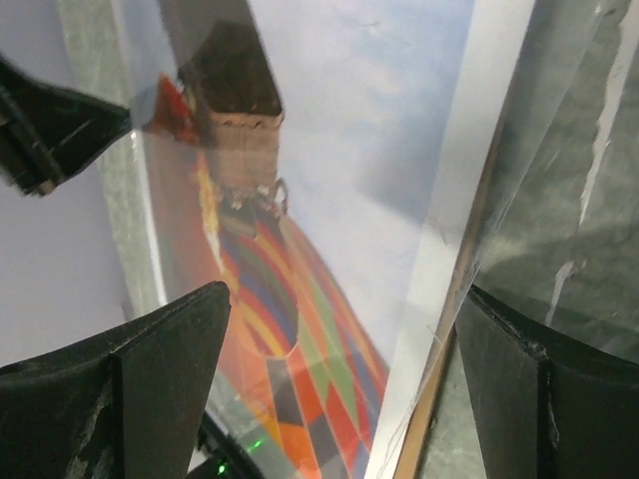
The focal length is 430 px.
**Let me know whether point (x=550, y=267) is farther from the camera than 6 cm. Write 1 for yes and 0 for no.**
1

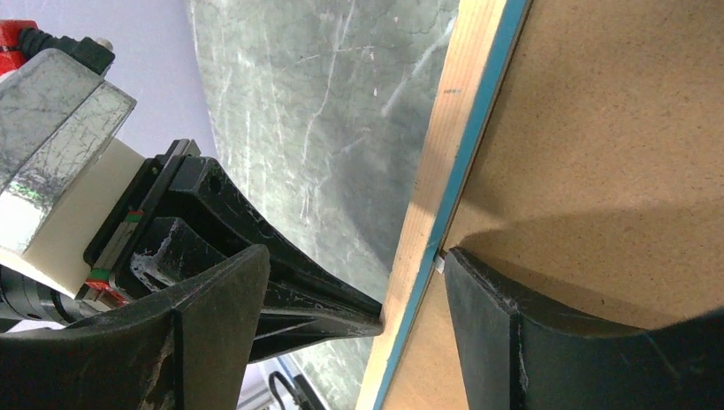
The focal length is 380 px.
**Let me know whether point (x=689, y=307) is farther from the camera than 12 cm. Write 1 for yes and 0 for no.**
0

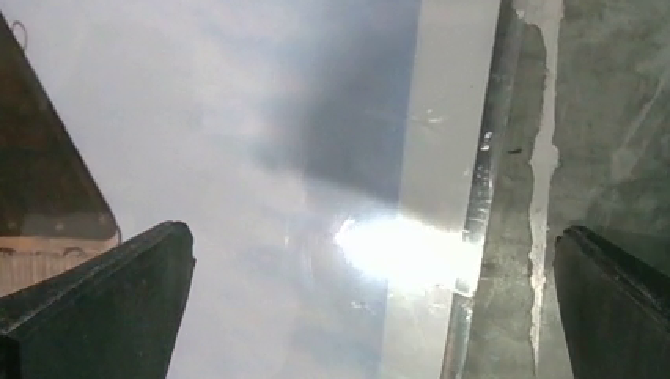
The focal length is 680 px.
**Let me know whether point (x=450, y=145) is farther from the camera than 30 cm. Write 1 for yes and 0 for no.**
0

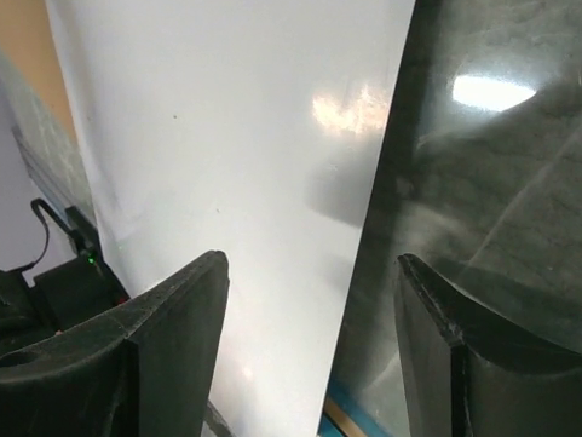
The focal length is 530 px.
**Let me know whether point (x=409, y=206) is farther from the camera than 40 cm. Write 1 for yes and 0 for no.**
0

